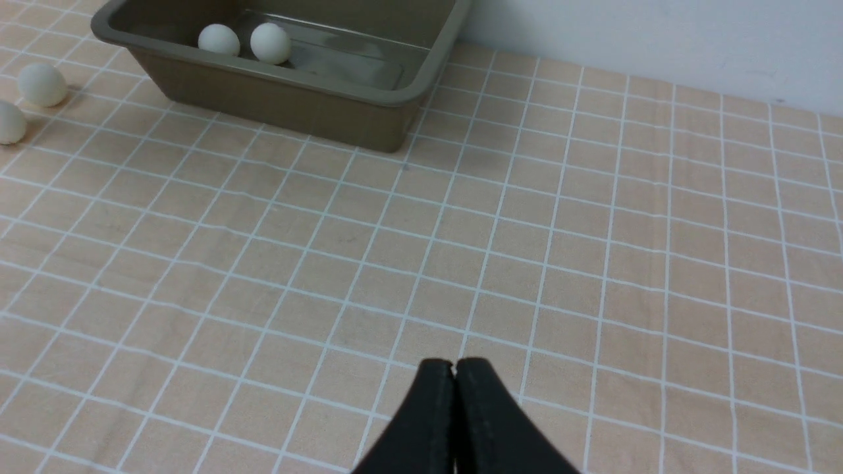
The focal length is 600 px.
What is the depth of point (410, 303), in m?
0.47
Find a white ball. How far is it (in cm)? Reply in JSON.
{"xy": [271, 43], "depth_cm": 60.1}
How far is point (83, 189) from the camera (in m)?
0.52
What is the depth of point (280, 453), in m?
0.39
